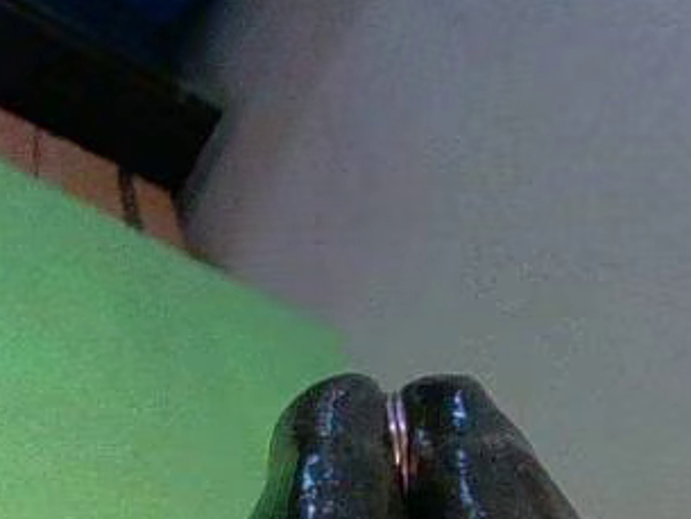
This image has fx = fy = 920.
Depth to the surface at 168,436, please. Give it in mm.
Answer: 409 millimetres from the camera.
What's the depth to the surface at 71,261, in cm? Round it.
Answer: About 48 centimetres from the camera.
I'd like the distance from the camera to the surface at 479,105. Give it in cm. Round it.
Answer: Roughly 61 centimetres from the viewpoint.
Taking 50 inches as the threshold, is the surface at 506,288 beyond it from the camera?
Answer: Nope.
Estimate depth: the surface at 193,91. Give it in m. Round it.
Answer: About 0.90 metres.
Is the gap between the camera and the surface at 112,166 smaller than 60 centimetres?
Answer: Nope.
